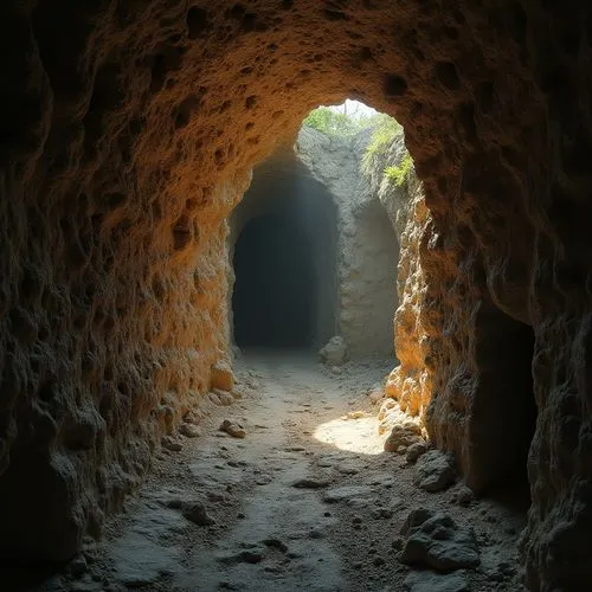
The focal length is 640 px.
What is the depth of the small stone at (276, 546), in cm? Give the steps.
Endpoints: (263, 540), (287, 549)
Real size ≈ 16.4 cm
Apparent size = √((287 - 263)² + (549 - 540)²) = 26 px
Depth = focal length · real size / apparent size = 640 · 16.4 / 26 = 403.7 cm
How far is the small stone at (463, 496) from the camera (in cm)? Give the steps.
Endpoints: (449, 498), (474, 498)
Real size ≈ 16.5 cm
Apparent size = 474 - 449 = 25 px
Depth = focal length · real size / apparent size = 640 · 16.5 / 25 = 422.4 cm
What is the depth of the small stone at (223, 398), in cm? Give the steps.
Endpoints: (216, 389), (228, 405)
Real size ≈ 25.3 cm
Apparent size = √((228 - 216)² + (405 - 389)²) = 20 px
Depth = focal length · real size / apparent size = 640 · 25.3 / 20 = 809.6 cm
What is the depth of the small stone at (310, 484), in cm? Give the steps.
Endpoints: (293, 482), (329, 484)
Real size ≈ 29.2 cm
Apparent size = √((329 - 293)² + (484 - 482)²) = 36 px
Depth = focal length · real size / apparent size = 640 · 29.2 / 36 = 519.1 cm
